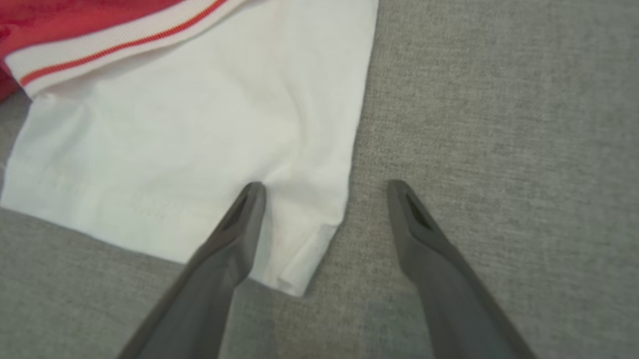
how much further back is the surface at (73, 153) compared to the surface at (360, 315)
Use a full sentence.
With the surface at (360, 315) set to zero depth, the surface at (73, 153) sits at 0.9 inches.
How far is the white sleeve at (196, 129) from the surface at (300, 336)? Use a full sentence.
The distance separating the white sleeve at (196, 129) and the surface at (300, 336) is roughly 3.0 inches.
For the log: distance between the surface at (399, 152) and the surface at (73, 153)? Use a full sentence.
The surface at (399, 152) and the surface at (73, 153) sit about 4.7 inches from each other.
